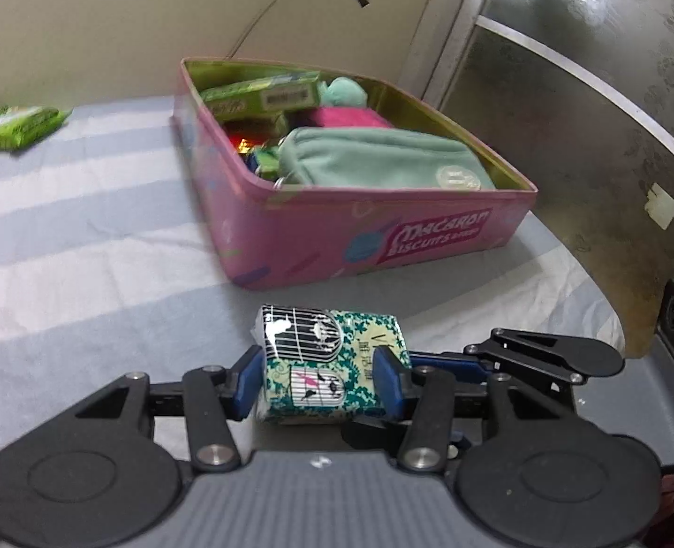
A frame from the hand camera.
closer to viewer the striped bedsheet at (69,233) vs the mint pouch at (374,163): The striped bedsheet.
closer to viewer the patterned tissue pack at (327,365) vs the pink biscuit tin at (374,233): The patterned tissue pack.
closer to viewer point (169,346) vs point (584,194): Point (169,346).
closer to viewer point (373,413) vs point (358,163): Point (373,413).
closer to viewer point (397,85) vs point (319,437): Point (319,437).
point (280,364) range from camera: 5.3in.
